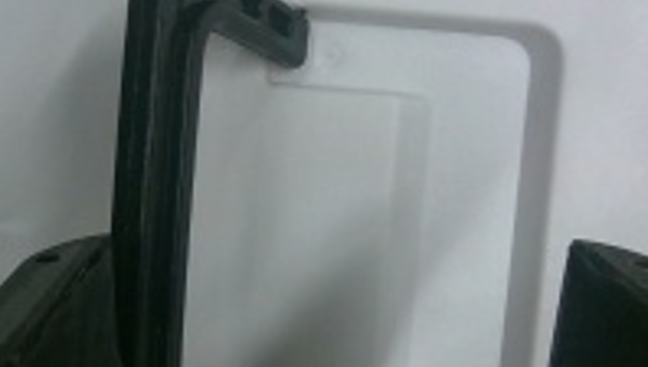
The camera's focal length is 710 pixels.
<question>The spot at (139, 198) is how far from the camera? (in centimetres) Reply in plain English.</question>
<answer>That's 10.2 cm.</answer>
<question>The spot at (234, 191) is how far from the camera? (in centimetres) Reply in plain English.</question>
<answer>That's 15.4 cm.</answer>
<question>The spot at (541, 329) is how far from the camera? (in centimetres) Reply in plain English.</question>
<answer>That's 15.9 cm.</answer>
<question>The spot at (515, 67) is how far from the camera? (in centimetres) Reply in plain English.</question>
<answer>That's 16.1 cm.</answer>
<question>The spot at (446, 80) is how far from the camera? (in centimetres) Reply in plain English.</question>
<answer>That's 16.0 cm.</answer>
